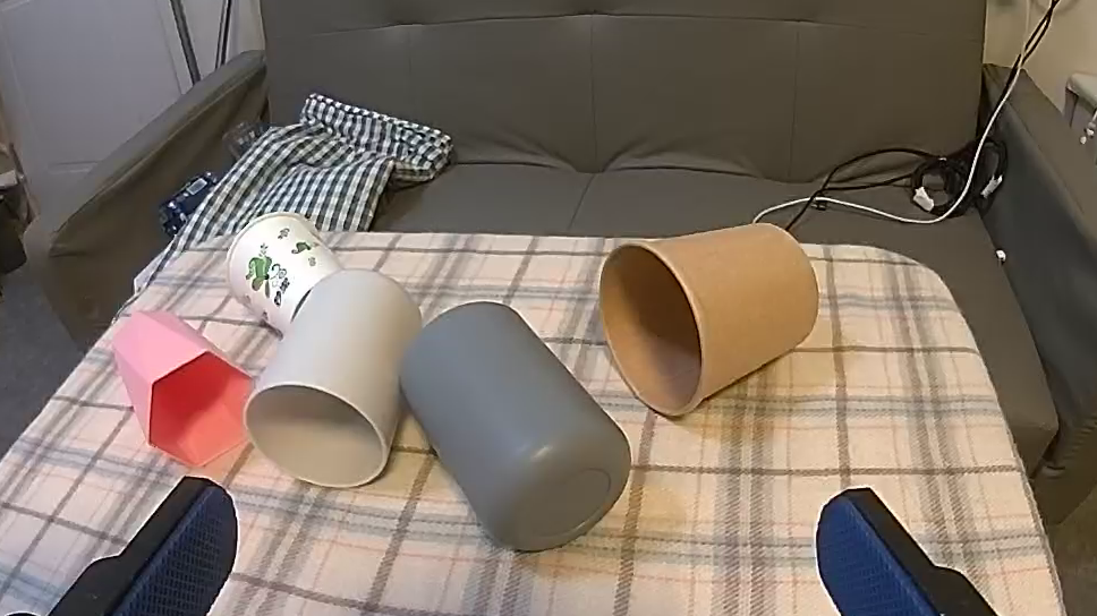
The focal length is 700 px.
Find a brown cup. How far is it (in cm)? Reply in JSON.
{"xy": [705, 310], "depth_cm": 30.3}
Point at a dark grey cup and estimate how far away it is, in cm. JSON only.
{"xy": [518, 424], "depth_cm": 27.1}
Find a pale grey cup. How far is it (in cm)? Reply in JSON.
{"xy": [337, 391], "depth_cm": 29.3}
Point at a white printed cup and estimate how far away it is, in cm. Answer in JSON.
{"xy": [281, 267], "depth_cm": 39.0}
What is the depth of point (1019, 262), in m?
0.712
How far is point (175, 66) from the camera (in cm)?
134.3
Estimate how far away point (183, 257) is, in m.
0.531
